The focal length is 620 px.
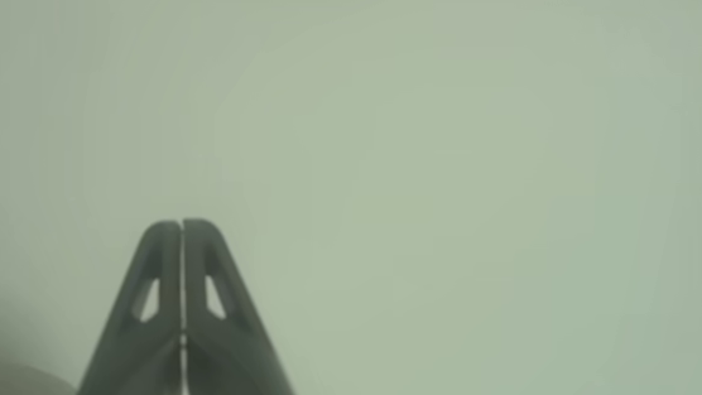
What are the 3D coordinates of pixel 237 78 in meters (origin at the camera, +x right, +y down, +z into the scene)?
(-0.118, -0.129, 0.658)

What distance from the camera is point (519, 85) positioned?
0.716 meters

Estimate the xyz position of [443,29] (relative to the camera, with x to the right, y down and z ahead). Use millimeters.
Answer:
(92, -172, 668)

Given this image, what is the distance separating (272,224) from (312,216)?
50mm

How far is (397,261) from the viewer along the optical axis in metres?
0.830

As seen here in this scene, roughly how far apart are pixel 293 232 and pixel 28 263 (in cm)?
35.4

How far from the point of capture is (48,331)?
0.822m

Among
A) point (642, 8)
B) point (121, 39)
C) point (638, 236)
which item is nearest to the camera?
point (121, 39)

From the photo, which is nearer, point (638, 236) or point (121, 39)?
point (121, 39)

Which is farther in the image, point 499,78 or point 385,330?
point 385,330

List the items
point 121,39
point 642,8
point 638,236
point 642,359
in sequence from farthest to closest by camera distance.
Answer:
point 642,359 → point 638,236 → point 642,8 → point 121,39

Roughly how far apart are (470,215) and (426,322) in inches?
7.11

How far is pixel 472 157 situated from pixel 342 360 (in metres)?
0.356

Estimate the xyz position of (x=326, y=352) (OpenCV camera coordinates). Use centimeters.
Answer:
(-3.4, 22.2, 90.8)

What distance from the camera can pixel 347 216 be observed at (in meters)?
0.779

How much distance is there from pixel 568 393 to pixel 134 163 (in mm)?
726

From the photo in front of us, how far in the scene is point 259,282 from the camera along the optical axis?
819mm

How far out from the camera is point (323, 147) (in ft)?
2.368

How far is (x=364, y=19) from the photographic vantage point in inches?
25.46

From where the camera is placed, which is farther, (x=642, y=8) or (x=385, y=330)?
(x=385, y=330)

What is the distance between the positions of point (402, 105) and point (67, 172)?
0.392 metres

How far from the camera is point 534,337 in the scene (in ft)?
3.069

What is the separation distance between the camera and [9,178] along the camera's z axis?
678 millimetres
